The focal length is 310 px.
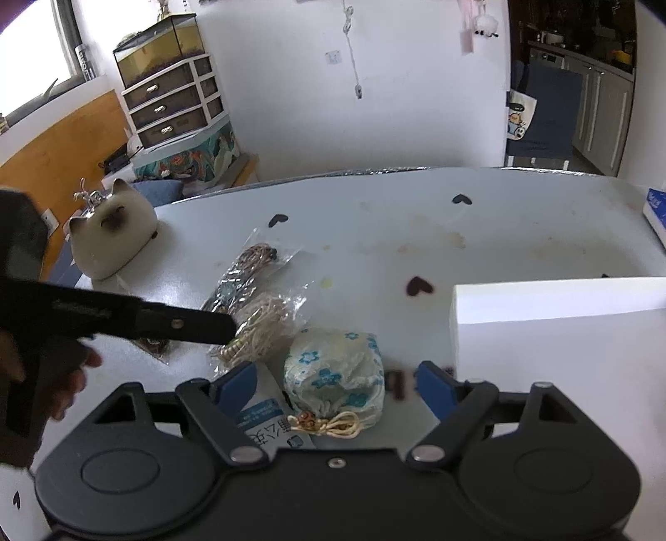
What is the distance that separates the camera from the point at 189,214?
19.57 inches

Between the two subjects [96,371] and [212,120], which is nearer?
[96,371]

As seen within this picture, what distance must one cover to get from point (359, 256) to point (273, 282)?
0.333 feet

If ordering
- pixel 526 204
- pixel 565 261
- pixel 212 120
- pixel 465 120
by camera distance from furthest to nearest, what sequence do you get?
pixel 465 120
pixel 212 120
pixel 526 204
pixel 565 261

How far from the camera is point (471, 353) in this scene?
0.242m

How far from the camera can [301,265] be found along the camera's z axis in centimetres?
35.6

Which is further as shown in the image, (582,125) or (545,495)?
(582,125)

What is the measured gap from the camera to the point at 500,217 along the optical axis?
35.8 cm

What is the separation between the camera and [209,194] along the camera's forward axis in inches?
20.72

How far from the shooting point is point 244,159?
3.988 feet

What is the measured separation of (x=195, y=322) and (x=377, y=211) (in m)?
0.303

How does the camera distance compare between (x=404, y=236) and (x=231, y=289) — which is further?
(x=404, y=236)

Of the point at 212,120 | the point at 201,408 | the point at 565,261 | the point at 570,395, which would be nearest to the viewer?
the point at 201,408

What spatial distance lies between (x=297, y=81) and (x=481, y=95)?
0.733m

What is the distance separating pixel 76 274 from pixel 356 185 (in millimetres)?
851

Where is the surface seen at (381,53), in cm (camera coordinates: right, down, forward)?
(15.4, -87.3, 89.7)

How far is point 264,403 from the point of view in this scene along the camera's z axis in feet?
0.712

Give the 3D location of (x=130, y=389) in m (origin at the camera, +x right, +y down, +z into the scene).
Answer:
(-0.063, 0.030, 0.075)

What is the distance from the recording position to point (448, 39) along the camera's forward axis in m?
0.808

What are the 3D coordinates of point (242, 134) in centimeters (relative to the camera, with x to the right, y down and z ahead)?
(-42.8, -68.2, 119.2)

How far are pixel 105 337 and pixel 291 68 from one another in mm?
1126

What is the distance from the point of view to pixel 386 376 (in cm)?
24.9

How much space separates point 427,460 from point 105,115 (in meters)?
1.625
